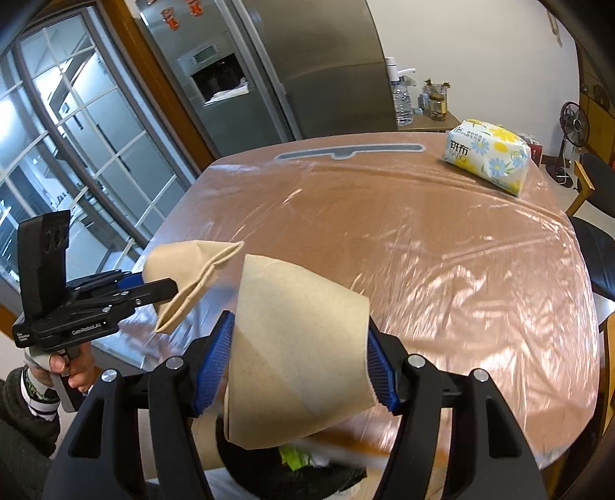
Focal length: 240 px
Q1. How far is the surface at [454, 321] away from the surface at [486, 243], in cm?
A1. about 9.6 cm

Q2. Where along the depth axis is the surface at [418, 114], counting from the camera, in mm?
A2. about 1179 mm

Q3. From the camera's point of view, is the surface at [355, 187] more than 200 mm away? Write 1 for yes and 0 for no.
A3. 1

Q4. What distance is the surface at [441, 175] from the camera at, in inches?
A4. about 10.2 in

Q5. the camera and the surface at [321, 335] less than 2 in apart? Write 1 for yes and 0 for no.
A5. 0

